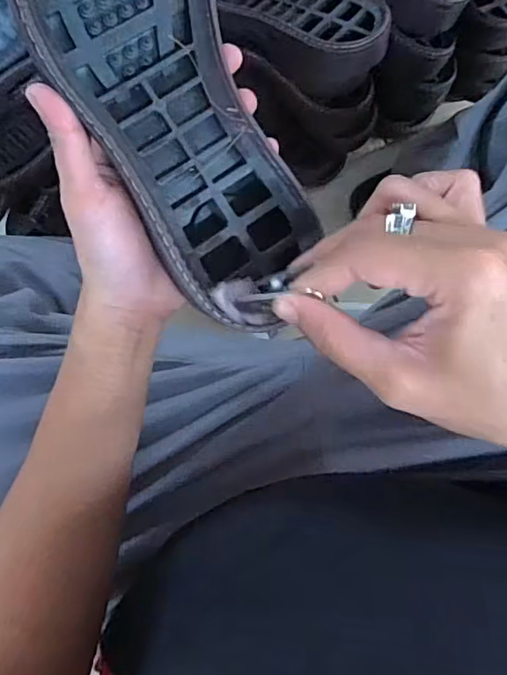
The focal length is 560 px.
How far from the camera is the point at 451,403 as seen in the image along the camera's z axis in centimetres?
21.5

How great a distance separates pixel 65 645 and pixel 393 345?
218 mm

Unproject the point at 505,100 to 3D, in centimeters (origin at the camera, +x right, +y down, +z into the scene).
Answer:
(19.0, -18.0, 42.4)

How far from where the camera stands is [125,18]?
25.4cm

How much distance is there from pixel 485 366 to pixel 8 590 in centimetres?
23.8

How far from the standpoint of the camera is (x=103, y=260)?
260 millimetres

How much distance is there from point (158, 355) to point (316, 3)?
1.162ft

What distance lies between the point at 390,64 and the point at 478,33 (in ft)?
0.364

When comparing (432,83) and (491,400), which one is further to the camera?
(432,83)

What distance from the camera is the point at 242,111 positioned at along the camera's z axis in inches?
10.29

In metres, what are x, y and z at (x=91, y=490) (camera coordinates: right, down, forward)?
(-0.084, 0.078, 0.294)

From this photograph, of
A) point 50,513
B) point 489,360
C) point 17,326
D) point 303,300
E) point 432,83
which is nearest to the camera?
point 489,360

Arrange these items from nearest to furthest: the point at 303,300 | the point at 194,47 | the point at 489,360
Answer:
the point at 489,360 < the point at 303,300 < the point at 194,47

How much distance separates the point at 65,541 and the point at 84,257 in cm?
14.3

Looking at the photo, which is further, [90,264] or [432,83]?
[432,83]

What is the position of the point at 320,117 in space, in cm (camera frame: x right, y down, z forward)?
(6.8, -22.2, 55.1)

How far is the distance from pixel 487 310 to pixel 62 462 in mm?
211

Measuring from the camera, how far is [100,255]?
258 mm

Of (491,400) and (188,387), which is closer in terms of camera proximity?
(491,400)

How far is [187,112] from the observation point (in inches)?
10.48

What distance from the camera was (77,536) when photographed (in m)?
0.291

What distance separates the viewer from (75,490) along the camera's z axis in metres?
0.289

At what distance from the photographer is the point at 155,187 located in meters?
0.257
